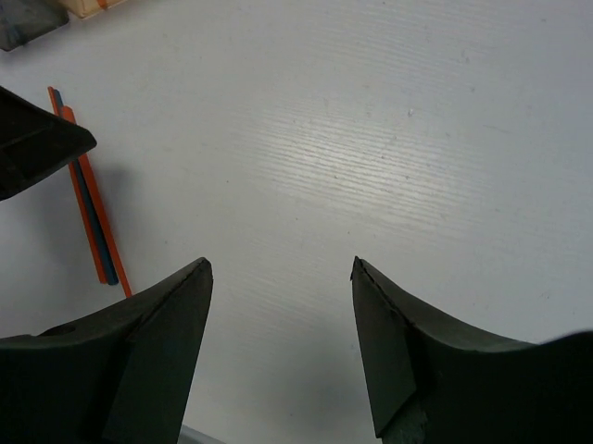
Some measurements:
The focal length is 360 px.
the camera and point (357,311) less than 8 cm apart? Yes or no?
No
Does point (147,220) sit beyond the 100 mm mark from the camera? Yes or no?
Yes
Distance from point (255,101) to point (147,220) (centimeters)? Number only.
13.3
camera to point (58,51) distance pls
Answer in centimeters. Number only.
33.3
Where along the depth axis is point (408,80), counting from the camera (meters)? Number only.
0.272
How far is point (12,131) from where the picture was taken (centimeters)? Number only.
20.4
